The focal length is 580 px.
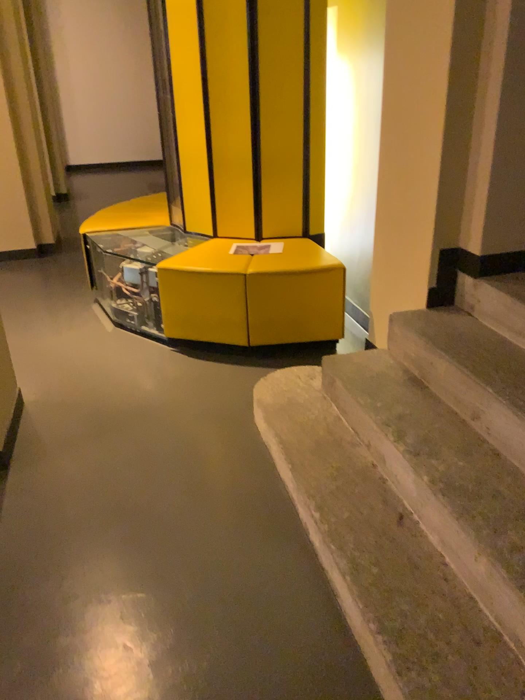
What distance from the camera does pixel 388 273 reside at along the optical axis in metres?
2.73

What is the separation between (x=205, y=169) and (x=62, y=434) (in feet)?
5.91

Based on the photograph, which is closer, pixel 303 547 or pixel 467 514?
pixel 467 514

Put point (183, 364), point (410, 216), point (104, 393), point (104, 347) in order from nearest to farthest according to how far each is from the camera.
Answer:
point (410, 216) → point (104, 393) → point (183, 364) → point (104, 347)

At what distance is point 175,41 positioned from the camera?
126 inches

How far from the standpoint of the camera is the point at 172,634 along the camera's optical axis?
1594 mm

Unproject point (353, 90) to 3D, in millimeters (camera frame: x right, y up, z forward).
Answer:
(490, 1351, 3113)

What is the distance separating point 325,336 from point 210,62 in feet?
5.34

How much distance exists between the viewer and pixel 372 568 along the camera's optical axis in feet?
5.23

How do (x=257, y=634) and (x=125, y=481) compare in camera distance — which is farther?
(x=125, y=481)

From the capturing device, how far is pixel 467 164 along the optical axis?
2227 mm

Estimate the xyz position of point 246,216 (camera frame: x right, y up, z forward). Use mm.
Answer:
(-91, 753, 3463)

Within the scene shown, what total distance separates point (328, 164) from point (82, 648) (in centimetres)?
269

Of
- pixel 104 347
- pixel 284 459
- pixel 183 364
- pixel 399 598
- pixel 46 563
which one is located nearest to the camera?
pixel 399 598

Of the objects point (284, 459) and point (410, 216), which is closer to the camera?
point (284, 459)

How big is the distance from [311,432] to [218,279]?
3.64 ft

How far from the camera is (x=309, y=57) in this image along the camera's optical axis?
312 cm

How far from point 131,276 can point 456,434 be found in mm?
2221

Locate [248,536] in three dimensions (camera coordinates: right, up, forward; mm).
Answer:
(-41, -640, 1920)

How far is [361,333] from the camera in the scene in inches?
135

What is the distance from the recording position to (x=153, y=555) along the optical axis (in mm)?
1865

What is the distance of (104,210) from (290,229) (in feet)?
4.84

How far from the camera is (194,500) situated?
2.10 metres
